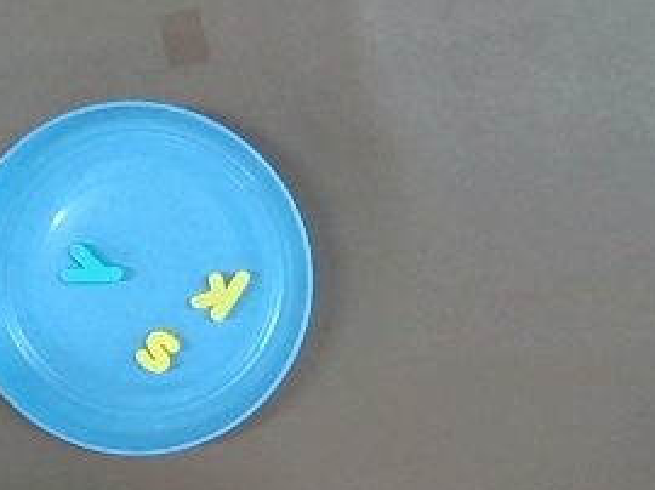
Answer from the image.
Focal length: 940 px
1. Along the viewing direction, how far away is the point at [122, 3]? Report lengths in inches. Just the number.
20.9
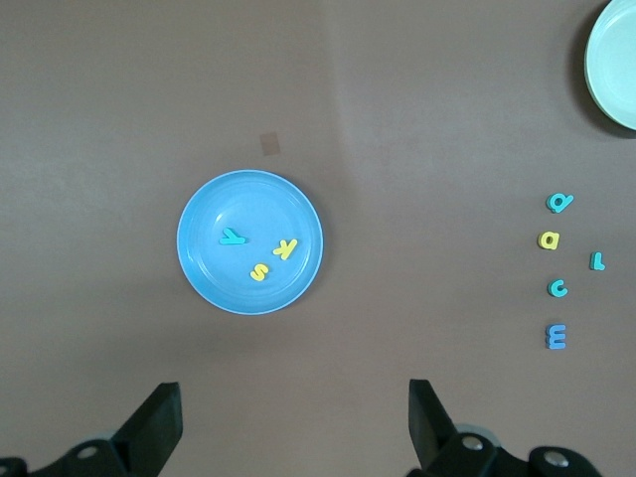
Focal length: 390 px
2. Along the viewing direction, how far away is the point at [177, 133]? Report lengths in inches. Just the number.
20.8
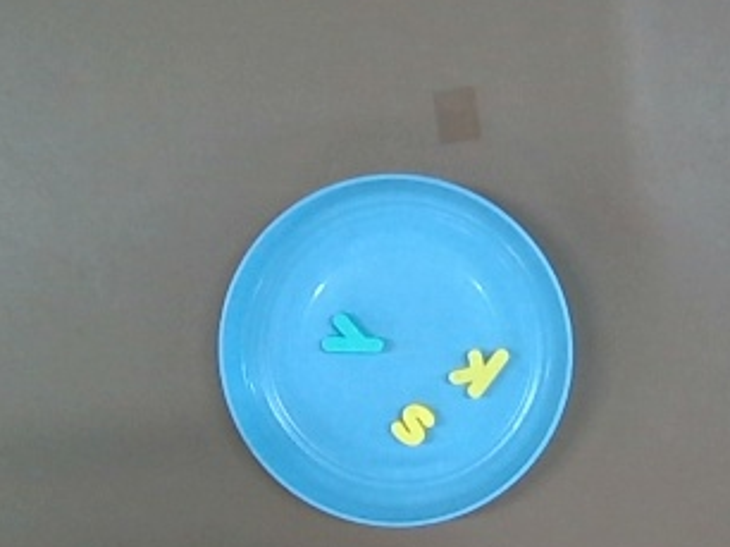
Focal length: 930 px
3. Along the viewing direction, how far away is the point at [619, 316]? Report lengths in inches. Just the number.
20.6
